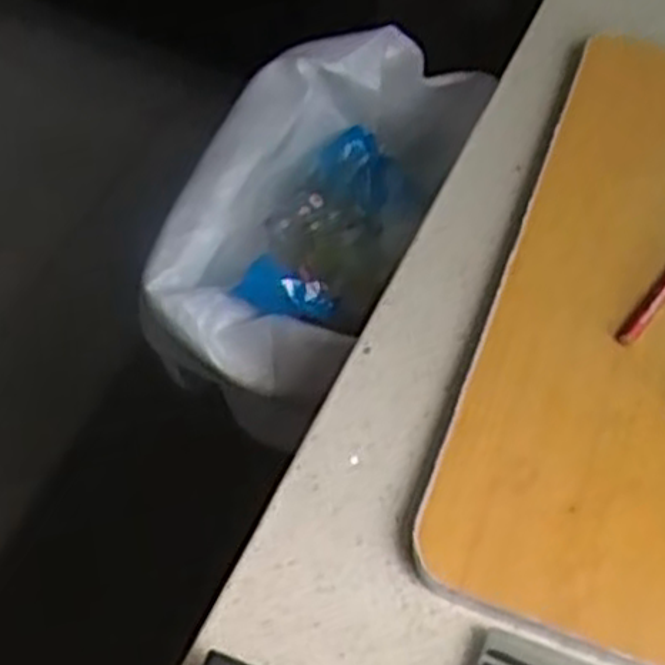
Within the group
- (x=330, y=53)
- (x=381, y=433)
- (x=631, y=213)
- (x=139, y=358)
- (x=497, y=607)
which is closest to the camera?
(x=497, y=607)

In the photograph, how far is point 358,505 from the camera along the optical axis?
52.0 centimetres

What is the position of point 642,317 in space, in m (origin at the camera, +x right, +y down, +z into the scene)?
(0.170, -0.008, 0.556)

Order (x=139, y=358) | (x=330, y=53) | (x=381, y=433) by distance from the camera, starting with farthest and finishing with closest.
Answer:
1. (x=139, y=358)
2. (x=330, y=53)
3. (x=381, y=433)

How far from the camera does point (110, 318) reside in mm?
1533

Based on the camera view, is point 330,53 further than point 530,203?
Yes

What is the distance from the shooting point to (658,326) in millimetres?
554

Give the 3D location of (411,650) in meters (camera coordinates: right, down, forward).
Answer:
(0.037, 0.148, 0.485)

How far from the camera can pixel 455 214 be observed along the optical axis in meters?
0.60

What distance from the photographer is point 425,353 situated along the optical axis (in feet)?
1.84

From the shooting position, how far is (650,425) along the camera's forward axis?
1.736 ft

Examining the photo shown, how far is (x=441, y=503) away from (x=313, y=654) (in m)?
0.09

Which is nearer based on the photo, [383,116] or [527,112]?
[527,112]

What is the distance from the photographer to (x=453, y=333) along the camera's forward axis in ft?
1.85

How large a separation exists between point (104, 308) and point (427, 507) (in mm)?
1103

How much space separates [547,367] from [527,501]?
0.250 ft

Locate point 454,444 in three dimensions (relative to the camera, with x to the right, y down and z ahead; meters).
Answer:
(0.061, 0.056, 0.515)

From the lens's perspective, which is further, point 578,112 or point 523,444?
point 578,112

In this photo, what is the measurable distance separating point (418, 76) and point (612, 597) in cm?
41.6

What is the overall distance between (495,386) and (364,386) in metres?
0.07

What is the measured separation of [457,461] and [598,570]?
84 millimetres

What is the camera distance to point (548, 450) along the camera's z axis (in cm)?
51.9

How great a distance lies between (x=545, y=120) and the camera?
2.087 ft
